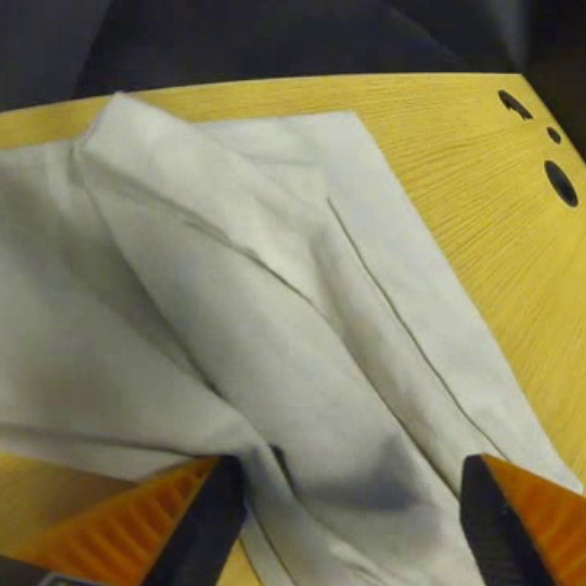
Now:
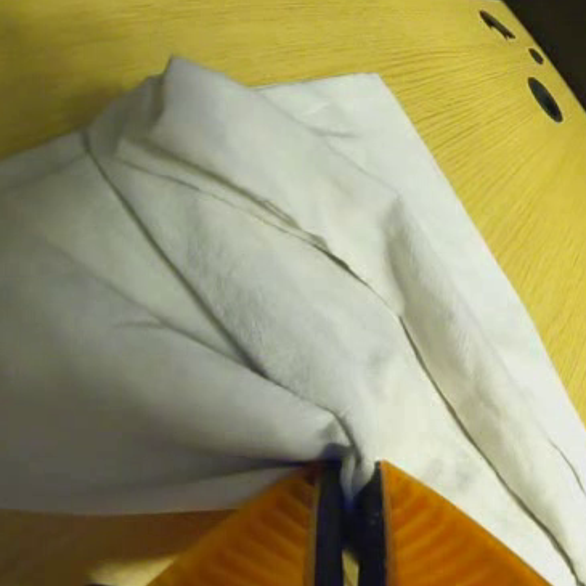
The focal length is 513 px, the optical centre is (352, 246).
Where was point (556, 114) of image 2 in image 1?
[572, 199]
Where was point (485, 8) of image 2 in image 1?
[504, 87]
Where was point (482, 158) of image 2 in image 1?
[492, 256]
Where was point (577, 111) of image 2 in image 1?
out of view
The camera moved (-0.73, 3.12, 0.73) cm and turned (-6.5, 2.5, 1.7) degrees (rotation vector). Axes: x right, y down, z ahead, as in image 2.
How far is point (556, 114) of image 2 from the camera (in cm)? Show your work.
In image 1: (572, 199)
Lens distortion: too large to triangulate
Depth ≈ 46.4 cm
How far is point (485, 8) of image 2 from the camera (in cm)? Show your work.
In image 1: (504, 87)
Lens distortion: too large to triangulate
Depth ≈ 48.9 cm
